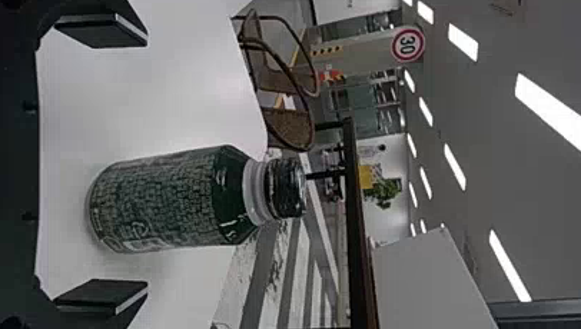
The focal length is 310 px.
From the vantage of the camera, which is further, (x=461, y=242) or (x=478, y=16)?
(x=461, y=242)

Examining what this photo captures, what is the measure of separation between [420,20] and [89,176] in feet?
24.938

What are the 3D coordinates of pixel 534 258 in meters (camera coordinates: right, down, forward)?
(2.727, 1.049, 3.371)

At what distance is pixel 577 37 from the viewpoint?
2.310 meters

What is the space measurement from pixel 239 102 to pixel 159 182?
0.303 m

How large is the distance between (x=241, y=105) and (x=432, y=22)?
6413 millimetres

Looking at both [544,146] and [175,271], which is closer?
[175,271]

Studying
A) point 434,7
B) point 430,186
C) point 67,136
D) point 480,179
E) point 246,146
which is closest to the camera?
point 67,136

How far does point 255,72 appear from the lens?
1865mm

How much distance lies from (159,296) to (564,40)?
3.404m

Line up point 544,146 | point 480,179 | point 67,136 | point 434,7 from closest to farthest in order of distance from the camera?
point 67,136 → point 544,146 → point 480,179 → point 434,7

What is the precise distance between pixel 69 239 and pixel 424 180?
344.61 inches

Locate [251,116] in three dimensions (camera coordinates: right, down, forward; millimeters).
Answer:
(-64, -79, 511)

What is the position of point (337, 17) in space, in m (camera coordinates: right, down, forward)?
(1.227, -3.865, 8.078)

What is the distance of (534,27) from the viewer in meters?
2.798

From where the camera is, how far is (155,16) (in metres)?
0.290

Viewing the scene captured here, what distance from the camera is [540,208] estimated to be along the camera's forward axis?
3.140m

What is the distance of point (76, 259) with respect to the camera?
183 millimetres

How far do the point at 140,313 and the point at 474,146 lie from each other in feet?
17.331

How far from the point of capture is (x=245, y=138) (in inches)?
18.64

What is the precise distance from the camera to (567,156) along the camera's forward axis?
8.620 ft

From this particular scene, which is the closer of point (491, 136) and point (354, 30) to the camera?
point (491, 136)

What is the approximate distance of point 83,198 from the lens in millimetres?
193
